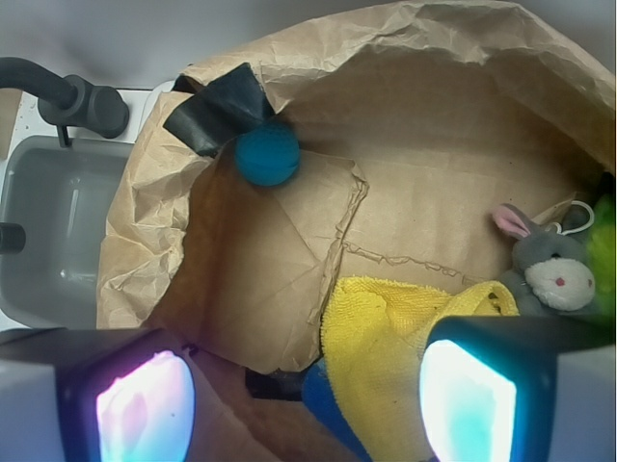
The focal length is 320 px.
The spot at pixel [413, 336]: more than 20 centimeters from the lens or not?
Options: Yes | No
No
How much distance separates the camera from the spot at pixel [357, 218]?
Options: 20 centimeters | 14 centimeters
20 centimeters
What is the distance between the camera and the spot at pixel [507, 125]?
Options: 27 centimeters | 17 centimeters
17 centimeters
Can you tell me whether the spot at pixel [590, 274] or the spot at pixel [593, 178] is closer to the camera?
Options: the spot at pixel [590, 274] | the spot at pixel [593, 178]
the spot at pixel [590, 274]
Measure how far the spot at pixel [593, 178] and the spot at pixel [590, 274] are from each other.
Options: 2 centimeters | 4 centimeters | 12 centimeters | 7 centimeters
7 centimeters
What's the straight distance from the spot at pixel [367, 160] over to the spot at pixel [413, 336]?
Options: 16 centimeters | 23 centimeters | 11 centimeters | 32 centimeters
11 centimeters
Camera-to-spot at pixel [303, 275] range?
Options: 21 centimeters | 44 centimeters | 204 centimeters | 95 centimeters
21 centimeters
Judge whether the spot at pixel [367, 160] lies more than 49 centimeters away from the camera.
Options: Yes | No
No
